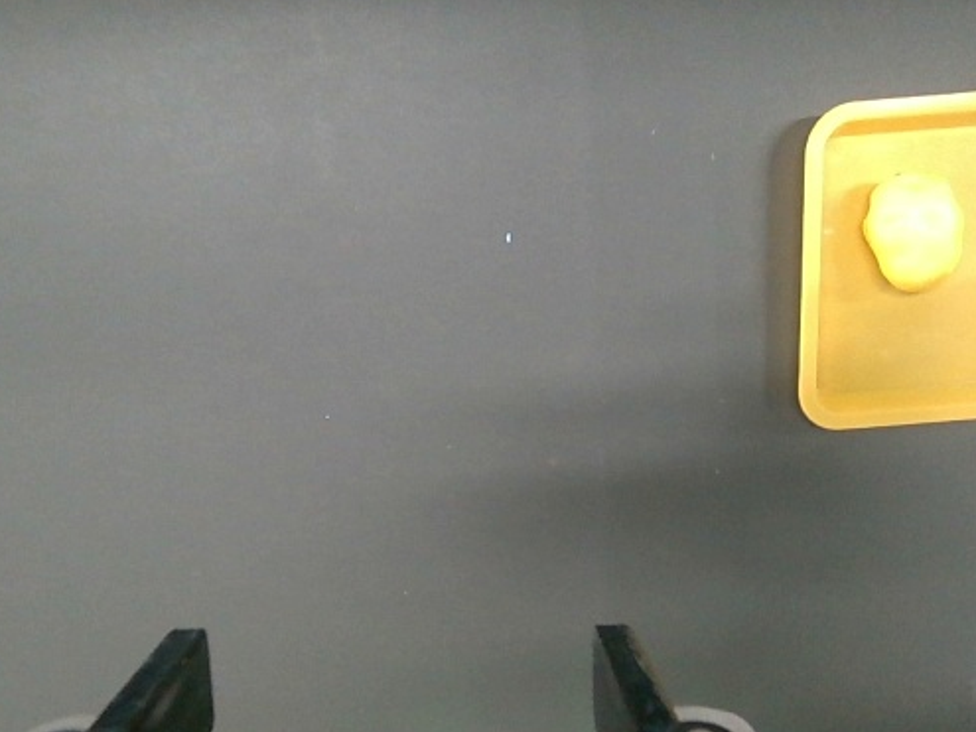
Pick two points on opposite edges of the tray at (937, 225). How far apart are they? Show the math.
Real size ~ 26.3 cm
Opposite edges: (937, 97), (937, 421)
Apparent size = 421 - 97 = 324 px
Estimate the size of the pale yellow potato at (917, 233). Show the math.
Real size ~ 8.8 cm
Opposite edges: (892, 177), (939, 279)
Apparent size = sqrt((939 - 892)**2 + (279 - 177)**2) = 112 px
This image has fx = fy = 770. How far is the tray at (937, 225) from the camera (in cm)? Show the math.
Distance = focal length * real size / apparent size = 770 * 26.3 / 324 = 62.5 cm
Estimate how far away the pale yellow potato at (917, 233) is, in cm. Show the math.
Distance = focal length * real size / apparent size = 770 * 8.8 / 112 = 60.5 cm
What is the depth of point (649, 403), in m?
0.671
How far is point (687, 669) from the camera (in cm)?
73.4
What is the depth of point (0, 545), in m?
0.705
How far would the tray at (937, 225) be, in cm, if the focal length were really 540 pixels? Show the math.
Distance = focal length * real size / apparent size = 540 * 26.3 / 324 = 43.8 cm
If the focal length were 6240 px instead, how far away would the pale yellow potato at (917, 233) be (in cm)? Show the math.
Distance = focal length * real size / apparent size = 6240 * 8.8 / 112 = 490.3 cm
